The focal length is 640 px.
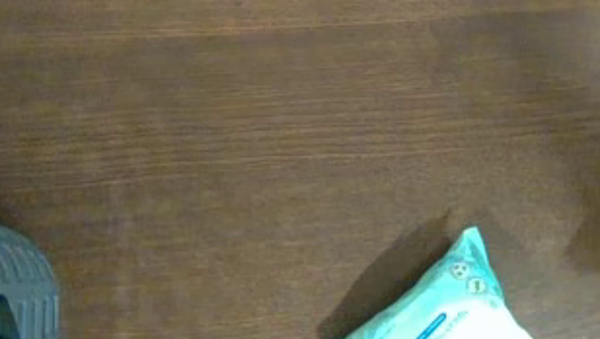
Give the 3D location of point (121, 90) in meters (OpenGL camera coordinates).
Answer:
(-0.132, 0.059, -0.475)

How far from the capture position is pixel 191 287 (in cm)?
45.9

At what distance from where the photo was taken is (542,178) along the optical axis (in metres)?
0.470

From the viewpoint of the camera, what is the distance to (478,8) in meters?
0.485

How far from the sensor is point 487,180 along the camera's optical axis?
0.470 meters

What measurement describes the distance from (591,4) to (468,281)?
0.247 meters

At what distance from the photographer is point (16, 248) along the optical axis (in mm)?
393

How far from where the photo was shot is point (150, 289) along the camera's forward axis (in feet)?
1.504

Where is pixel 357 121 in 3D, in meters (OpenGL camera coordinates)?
(0.044, 0.036, -0.474)

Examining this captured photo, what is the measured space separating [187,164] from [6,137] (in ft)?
0.434

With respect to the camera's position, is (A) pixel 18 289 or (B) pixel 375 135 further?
(B) pixel 375 135

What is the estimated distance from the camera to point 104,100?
474mm

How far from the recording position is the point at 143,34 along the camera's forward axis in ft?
1.575

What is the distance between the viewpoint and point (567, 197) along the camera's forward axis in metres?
0.469

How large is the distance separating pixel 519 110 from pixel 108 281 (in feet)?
1.070

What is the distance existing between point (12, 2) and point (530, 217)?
1.387 ft

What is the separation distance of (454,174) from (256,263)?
0.159 m

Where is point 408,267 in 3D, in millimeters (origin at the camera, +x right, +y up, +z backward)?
(79, -70, -462)

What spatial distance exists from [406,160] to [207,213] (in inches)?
5.91

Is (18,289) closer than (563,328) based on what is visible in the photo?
Yes

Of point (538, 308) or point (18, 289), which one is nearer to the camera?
point (18, 289)
